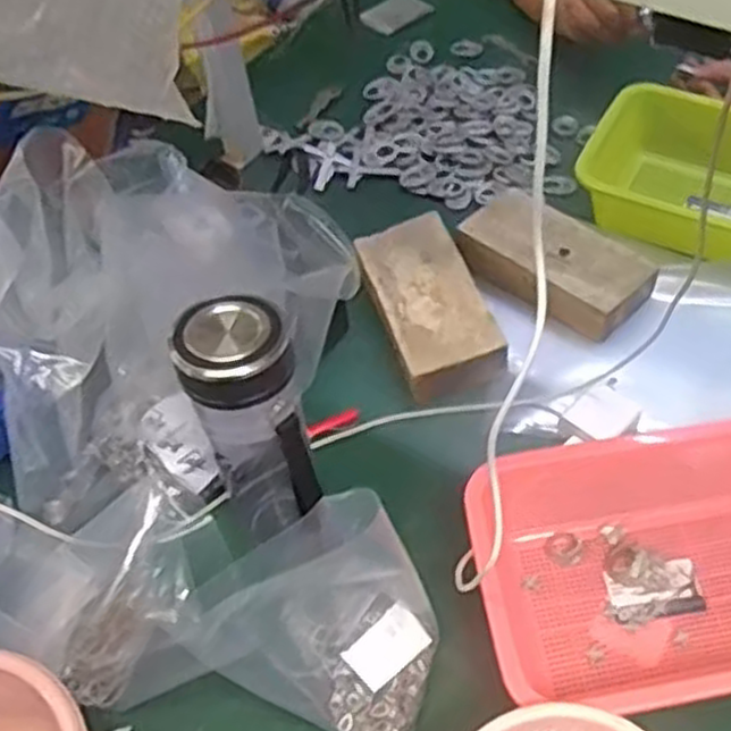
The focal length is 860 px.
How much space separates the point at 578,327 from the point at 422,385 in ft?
0.50

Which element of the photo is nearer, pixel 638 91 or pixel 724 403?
pixel 724 403

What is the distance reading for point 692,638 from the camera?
558 millimetres

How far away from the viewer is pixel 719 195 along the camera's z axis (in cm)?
87.9

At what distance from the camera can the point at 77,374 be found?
622mm

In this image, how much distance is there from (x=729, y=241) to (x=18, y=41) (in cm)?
58.0

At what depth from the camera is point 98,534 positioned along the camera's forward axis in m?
0.59

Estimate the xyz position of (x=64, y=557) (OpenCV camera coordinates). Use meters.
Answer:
(-0.192, 0.128, 0.593)

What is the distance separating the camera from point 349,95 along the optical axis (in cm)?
101.3

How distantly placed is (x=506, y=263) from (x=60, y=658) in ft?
1.54

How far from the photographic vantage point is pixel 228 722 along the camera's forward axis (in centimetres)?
57.0

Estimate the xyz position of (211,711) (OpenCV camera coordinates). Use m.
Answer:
(-0.098, 0.229, 0.575)

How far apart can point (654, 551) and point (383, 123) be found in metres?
0.58

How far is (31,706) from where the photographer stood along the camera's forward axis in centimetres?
57.0

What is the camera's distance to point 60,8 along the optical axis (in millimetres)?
429

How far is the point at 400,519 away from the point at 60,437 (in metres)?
0.25

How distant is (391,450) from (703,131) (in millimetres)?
493

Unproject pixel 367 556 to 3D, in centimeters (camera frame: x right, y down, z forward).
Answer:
(0.3, 11.1, 49.2)

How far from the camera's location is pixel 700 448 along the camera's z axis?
1.996 ft
